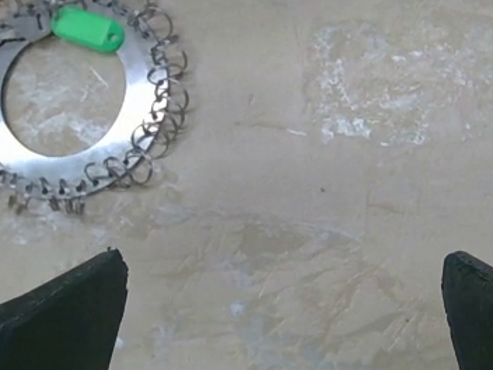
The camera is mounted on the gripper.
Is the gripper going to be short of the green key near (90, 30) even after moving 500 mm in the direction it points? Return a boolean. False
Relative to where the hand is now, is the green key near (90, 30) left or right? I'd say left.
